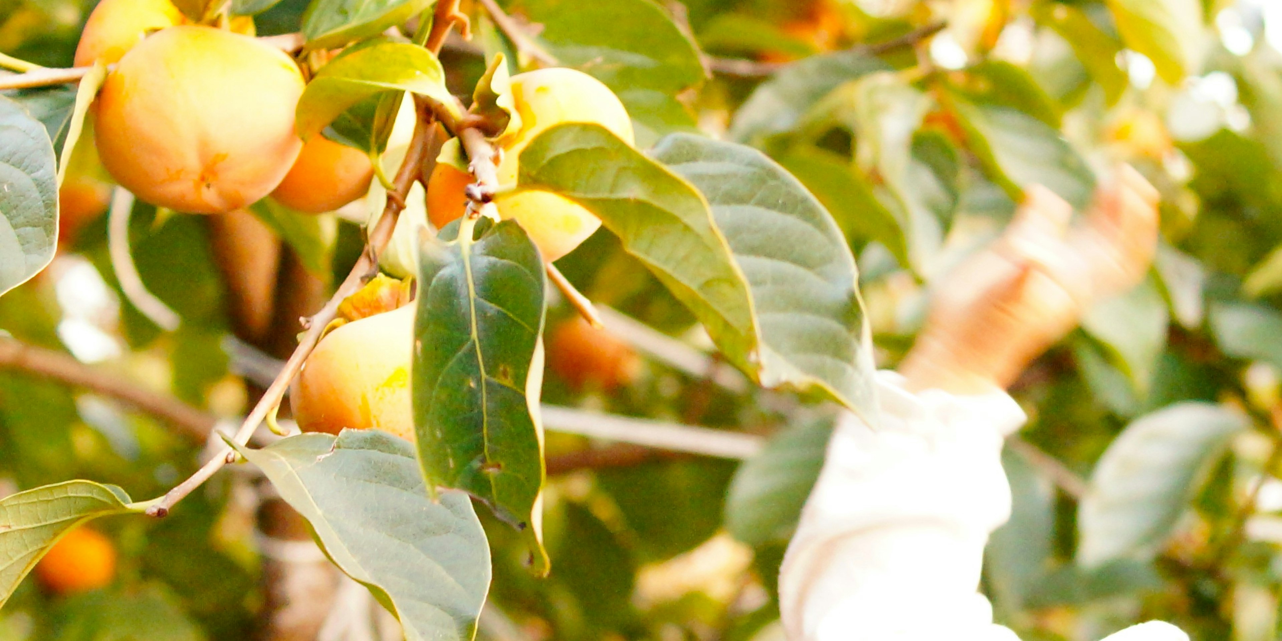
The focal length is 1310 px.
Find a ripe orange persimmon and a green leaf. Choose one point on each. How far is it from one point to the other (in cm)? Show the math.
Ripe orange persimmon: at (200, 118), depth ≈ 47.4 cm
Green leaf: at (482, 372), depth ≈ 44.4 cm
Offset in the image plane ≈ 14.0 cm
Depth offset = 47.4 − 44.4 = 3.0 cm
Total distance = √(offset in the image plane² + depth offset²) = √(14.0² + 3.0²) = 14.3 cm
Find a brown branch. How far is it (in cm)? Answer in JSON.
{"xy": [869, 50], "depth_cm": 91.4}
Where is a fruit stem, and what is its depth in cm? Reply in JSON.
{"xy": [321, 317], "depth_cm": 46.2}
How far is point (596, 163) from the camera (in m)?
0.437
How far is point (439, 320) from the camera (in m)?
0.441
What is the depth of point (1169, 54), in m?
0.811
